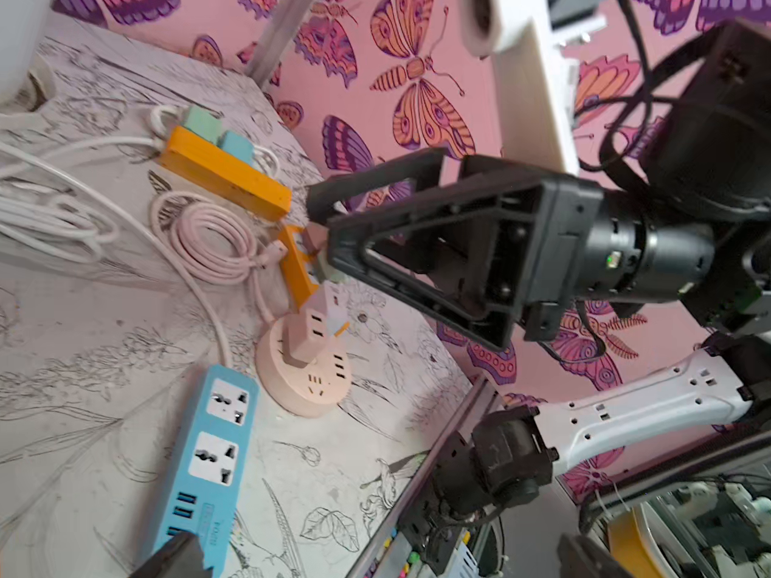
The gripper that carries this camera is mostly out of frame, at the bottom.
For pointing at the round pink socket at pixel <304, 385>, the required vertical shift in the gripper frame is down.
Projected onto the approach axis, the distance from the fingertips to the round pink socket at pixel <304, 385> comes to 282 mm.
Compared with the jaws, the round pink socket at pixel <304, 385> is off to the left.
